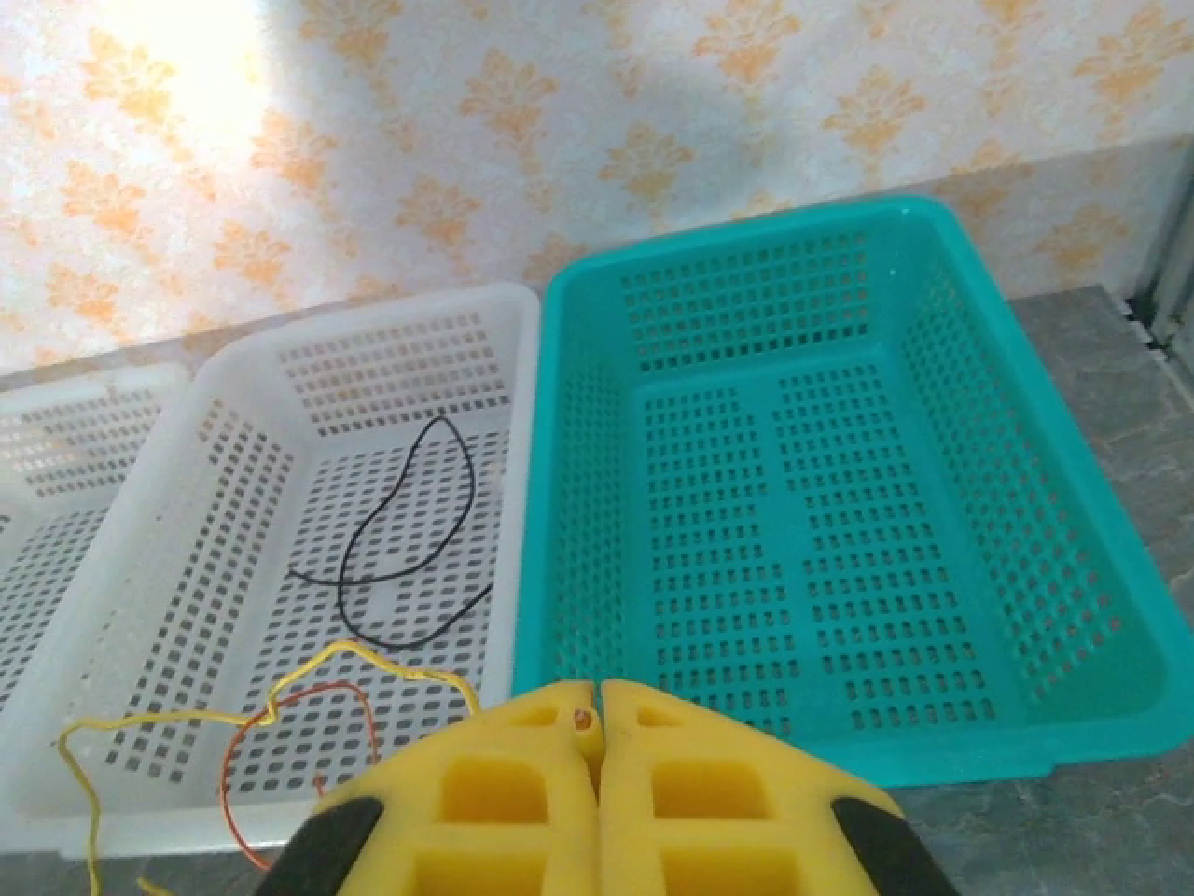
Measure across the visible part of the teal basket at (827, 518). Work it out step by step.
Physical size ≈ 26.3 cm
Edge pixels: (530, 491), (1110, 491)
Apparent size = 1110 − 530 = 580 px
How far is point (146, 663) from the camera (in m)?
0.423
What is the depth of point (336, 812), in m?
0.061
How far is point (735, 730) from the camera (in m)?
0.076
